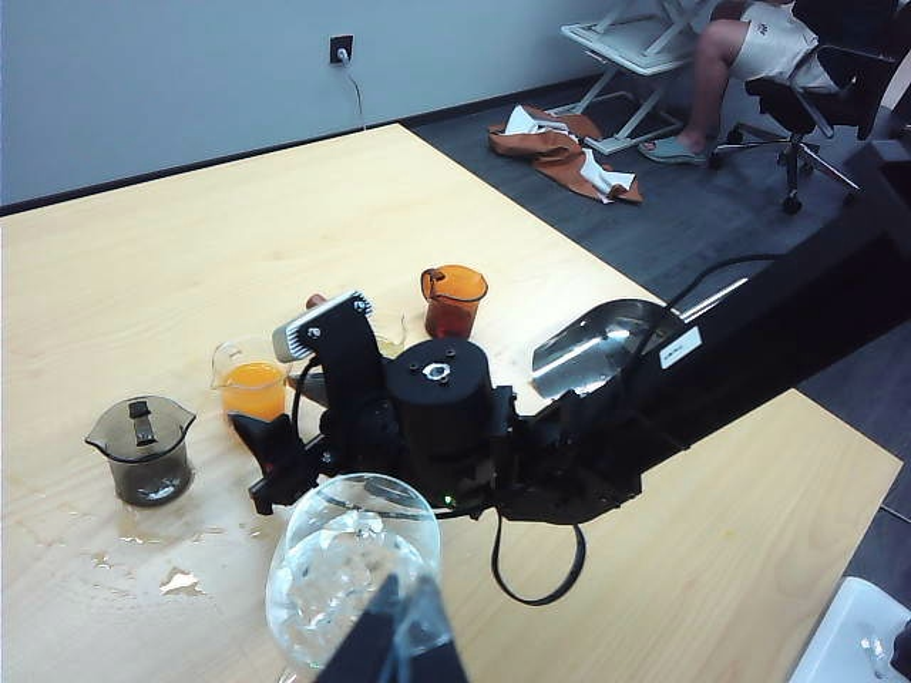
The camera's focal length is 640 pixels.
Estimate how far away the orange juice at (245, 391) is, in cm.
52.6
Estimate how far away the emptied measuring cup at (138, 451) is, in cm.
46.5
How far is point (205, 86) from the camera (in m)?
1.999
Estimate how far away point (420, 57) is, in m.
2.617
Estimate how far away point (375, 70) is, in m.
2.481
